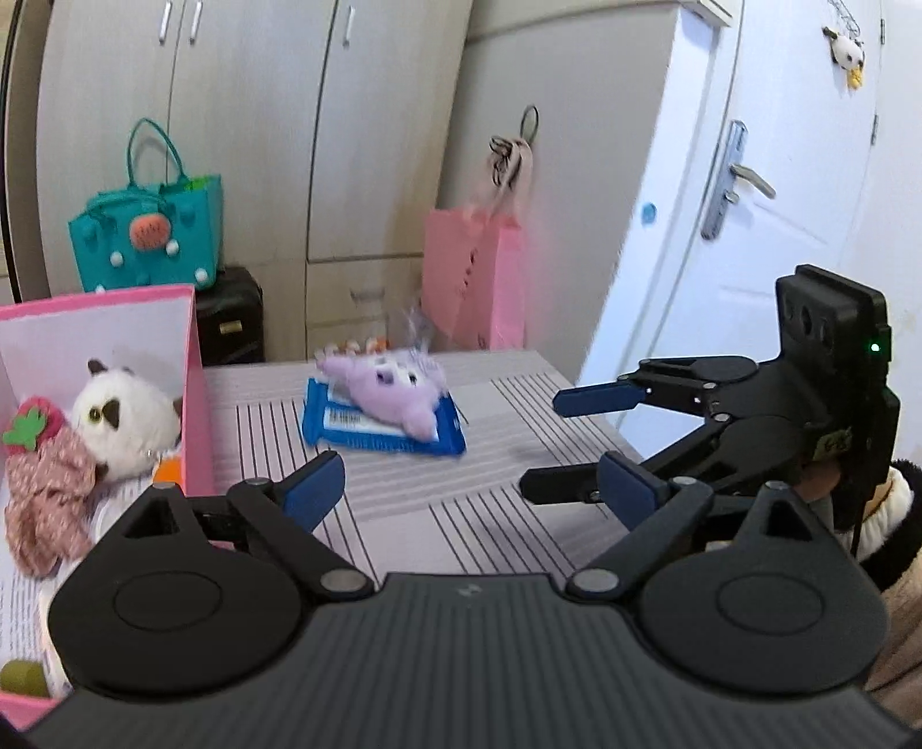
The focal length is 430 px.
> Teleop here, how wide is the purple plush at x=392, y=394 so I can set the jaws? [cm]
Roughly 9.1 centimetres
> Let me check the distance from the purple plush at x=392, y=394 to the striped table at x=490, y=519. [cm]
Roughly 11.7 centimetres
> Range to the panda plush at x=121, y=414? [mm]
Roughly 209 millimetres
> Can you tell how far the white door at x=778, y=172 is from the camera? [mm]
Roughly 631 millimetres
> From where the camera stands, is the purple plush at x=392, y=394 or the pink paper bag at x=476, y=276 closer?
The purple plush
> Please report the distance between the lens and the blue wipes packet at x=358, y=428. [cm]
Roughly 31.6 centimetres
